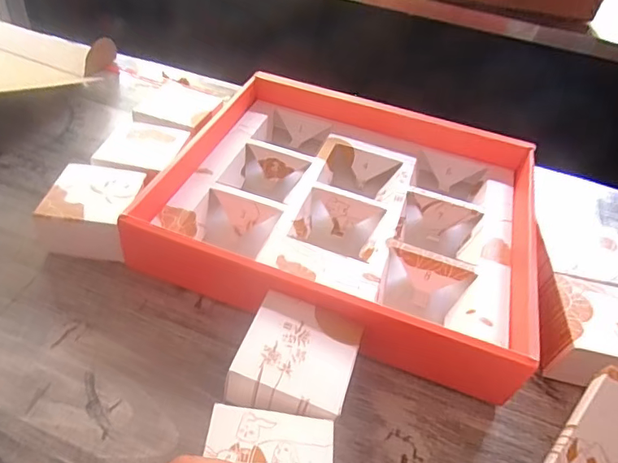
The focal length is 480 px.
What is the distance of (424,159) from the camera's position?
2.062 feet

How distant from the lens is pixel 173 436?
1.198 feet

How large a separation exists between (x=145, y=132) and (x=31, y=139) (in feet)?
0.575

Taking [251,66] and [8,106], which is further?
[251,66]

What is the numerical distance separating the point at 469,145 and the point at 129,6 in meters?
1.631

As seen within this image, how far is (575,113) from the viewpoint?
1031 millimetres

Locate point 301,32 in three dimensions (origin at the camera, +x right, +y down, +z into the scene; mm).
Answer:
(-36, -871, 2090)

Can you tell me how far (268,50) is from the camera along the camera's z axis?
2082 mm

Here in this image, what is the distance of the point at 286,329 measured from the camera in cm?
38.5

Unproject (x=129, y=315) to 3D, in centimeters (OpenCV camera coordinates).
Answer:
(-16.7, 7.8, 43.2)

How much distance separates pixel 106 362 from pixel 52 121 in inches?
15.67

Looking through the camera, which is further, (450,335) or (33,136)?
(33,136)

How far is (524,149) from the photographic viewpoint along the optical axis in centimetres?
60.7

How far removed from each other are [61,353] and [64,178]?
0.601ft

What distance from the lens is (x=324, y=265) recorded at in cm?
45.9

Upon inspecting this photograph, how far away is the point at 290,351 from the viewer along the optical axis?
1.220 feet

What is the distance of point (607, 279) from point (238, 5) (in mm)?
1842

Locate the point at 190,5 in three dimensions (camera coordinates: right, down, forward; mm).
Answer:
(-468, -894, 1856)

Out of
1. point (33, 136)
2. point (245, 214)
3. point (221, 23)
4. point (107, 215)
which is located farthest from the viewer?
point (221, 23)

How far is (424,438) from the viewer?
0.394m

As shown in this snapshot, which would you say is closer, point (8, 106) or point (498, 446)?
point (498, 446)

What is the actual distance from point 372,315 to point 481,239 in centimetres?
18.2

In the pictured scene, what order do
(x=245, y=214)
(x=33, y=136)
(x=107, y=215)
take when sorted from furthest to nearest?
1. (x=33, y=136)
2. (x=245, y=214)
3. (x=107, y=215)
